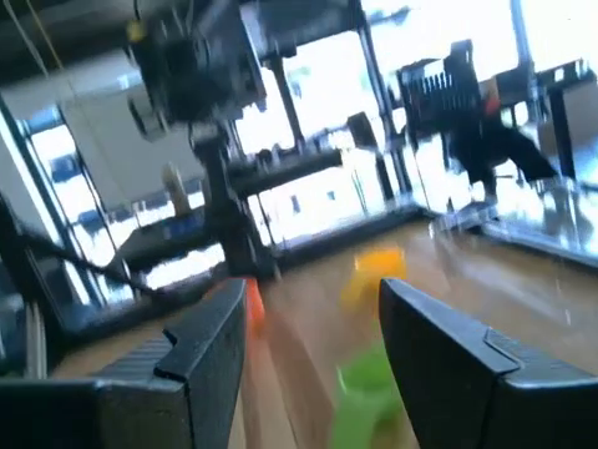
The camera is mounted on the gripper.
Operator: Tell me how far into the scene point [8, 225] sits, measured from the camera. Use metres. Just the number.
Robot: 0.649
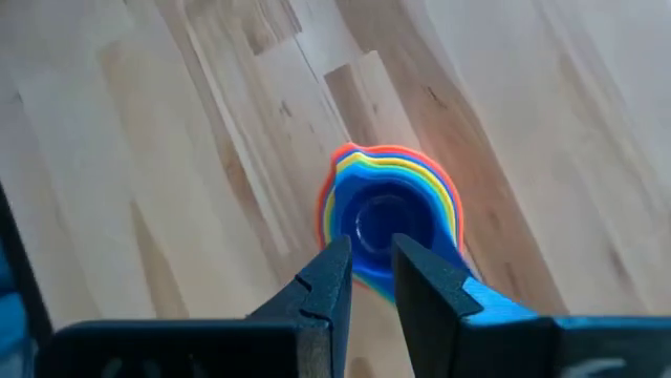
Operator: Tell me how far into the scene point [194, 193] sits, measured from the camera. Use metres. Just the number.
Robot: 0.279
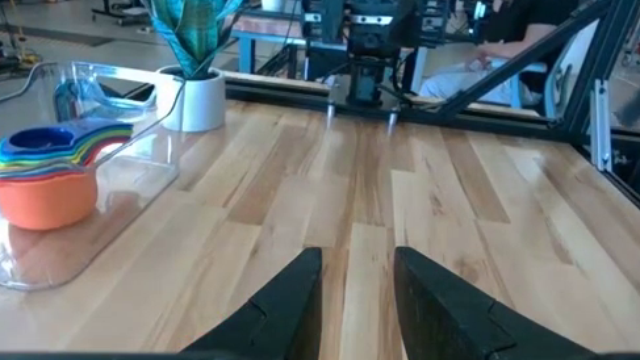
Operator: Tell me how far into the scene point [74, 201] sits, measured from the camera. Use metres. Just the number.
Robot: 0.376
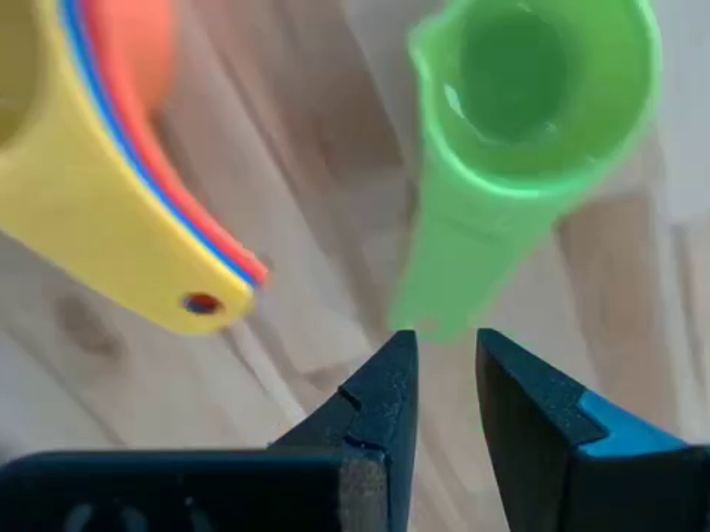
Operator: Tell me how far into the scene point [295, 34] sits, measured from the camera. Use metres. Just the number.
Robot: 0.159
